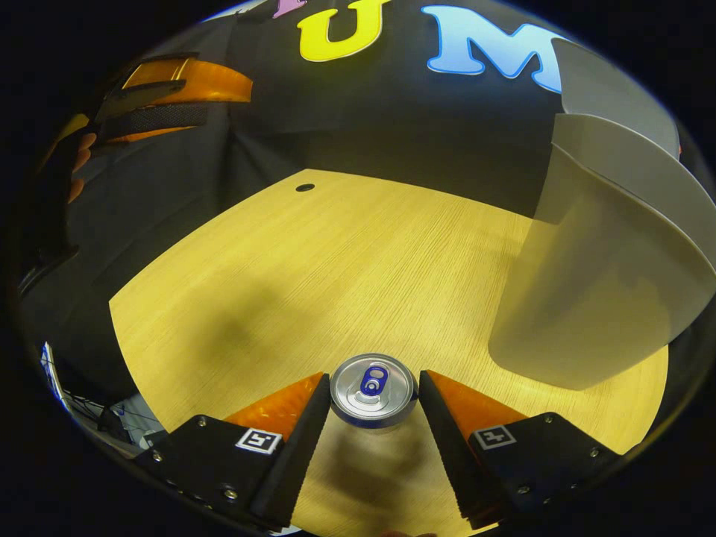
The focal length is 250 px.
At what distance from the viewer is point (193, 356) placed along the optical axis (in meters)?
0.236

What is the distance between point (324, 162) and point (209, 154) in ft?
1.296

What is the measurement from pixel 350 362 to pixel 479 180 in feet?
1.588

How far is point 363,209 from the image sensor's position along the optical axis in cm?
46.2

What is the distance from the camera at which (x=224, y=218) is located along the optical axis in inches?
20.24

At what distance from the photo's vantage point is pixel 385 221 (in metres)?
0.424

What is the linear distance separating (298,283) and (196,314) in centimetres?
17.2

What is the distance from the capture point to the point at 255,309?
29.2 centimetres

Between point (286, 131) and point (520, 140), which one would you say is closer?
point (520, 140)

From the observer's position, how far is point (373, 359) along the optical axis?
0.138 metres

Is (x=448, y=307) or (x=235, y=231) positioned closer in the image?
(x=448, y=307)

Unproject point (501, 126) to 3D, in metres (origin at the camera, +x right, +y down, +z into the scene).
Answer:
(0.270, -0.315, 0.317)

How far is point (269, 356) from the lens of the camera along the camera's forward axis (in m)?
0.238

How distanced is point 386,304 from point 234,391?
0.215m

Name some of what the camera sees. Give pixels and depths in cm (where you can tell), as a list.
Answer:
- wooden table (339,261): 34.9 cm
- pale grey bin (600,283)
- pop can (372,380): 12.5 cm

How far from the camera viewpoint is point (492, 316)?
0.250m

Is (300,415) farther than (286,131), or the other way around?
(286,131)

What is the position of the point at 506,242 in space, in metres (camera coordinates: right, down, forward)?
(0.254, -0.052, 0.351)
